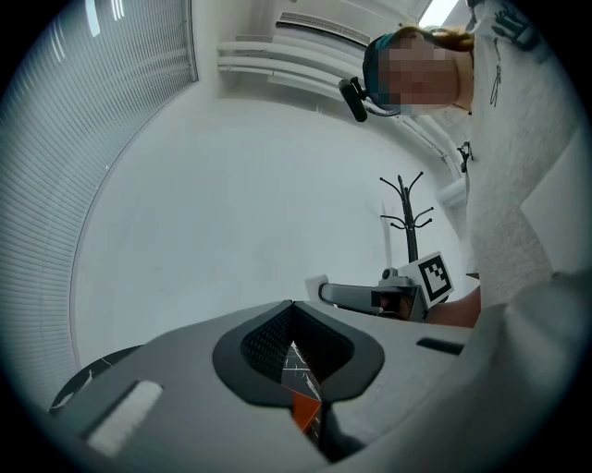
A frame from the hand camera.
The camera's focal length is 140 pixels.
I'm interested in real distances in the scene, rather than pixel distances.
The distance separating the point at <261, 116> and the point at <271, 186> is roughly 80.1 centimetres.
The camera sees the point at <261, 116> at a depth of 101.0 centimetres.
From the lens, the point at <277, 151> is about 90.6 centimetres away.
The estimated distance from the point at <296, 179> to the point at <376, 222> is 63.3 centimetres.
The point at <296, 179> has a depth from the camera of 86.2 centimetres.
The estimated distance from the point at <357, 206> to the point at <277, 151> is 68.5 centimetres.
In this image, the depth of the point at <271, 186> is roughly 81.2 centimetres.
